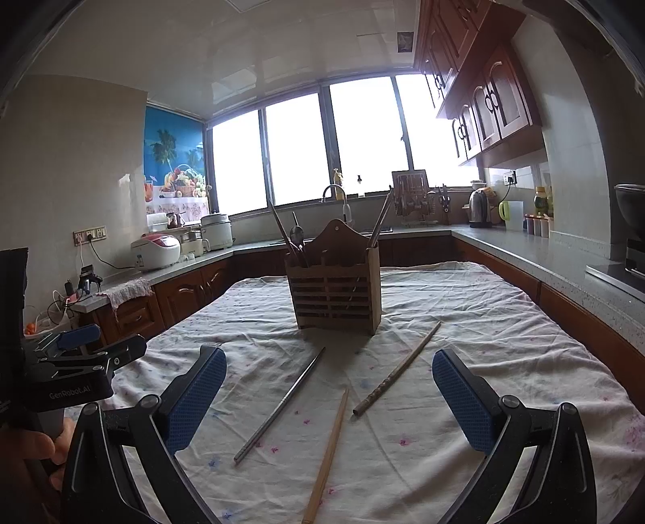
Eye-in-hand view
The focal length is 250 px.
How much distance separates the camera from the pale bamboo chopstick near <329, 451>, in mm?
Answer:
178 millimeters
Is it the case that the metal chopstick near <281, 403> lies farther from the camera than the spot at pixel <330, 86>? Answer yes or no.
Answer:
No
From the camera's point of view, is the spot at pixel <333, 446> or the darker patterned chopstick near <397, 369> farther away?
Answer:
The darker patterned chopstick near <397, 369>
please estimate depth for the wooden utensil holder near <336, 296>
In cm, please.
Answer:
39.8 centimeters
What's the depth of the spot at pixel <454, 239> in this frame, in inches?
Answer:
48.6 inches
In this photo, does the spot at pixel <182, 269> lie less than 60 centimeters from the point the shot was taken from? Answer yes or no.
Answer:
No
